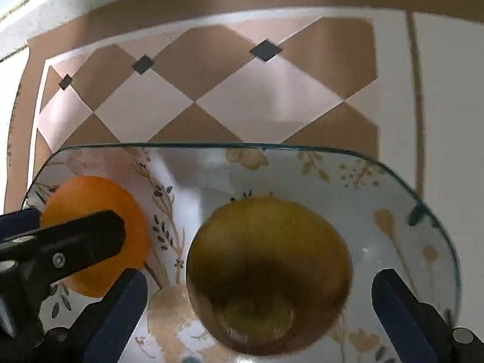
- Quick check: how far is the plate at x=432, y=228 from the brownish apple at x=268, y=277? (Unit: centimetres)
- 7cm
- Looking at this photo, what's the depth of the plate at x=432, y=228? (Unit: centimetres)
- 11cm
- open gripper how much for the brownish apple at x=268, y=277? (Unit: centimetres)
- 6cm
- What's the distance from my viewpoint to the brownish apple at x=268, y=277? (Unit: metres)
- 0.09m
